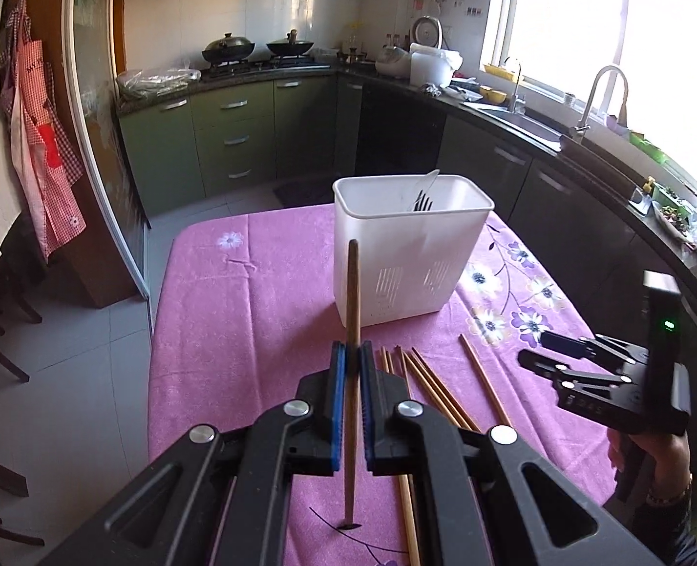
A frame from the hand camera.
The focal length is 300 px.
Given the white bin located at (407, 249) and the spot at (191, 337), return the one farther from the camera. the spot at (191, 337)
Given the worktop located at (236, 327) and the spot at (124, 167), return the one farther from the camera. the spot at (124, 167)
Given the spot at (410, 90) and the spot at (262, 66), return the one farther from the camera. the spot at (262, 66)
